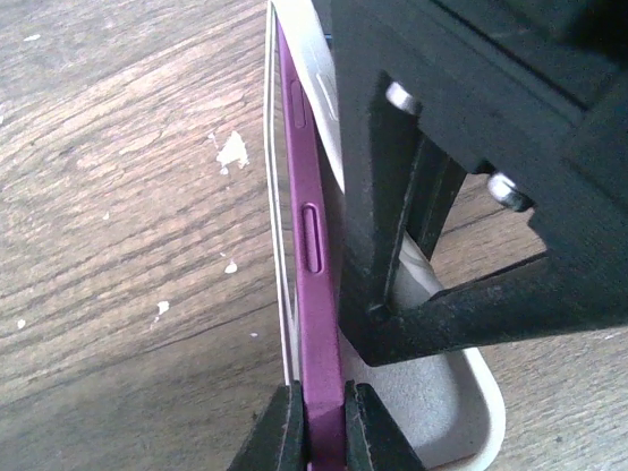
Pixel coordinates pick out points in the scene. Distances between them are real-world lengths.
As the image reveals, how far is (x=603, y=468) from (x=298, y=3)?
168 mm

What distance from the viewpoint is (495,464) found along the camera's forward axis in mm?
140

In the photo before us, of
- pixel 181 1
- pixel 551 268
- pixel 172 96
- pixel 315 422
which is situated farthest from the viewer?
pixel 181 1

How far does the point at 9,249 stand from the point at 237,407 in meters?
0.141

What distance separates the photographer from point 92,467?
0.548 ft

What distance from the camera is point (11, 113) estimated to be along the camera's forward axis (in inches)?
9.91

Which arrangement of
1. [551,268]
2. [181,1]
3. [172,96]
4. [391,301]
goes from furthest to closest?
[181,1], [172,96], [391,301], [551,268]

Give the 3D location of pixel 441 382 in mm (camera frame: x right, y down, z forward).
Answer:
(28, 33, 97)

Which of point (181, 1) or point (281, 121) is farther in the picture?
point (181, 1)

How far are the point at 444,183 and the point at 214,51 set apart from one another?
182 millimetres

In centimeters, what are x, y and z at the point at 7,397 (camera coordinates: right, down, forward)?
(-12.9, 6.9, 18.5)

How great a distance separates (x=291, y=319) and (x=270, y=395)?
0.096 ft

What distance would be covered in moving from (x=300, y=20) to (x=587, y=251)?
0.332ft

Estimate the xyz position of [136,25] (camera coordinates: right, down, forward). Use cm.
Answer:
(-10.2, -12.1, 25.9)

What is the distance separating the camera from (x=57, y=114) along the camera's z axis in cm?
24.4

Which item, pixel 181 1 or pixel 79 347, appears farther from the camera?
pixel 181 1

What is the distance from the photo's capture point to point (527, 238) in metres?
0.167

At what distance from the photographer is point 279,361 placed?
0.168 m

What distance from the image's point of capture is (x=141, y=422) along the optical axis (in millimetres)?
170

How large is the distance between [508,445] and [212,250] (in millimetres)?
134

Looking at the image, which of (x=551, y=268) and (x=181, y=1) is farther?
(x=181, y=1)

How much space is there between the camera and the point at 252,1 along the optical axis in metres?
0.247

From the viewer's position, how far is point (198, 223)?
19.9 centimetres
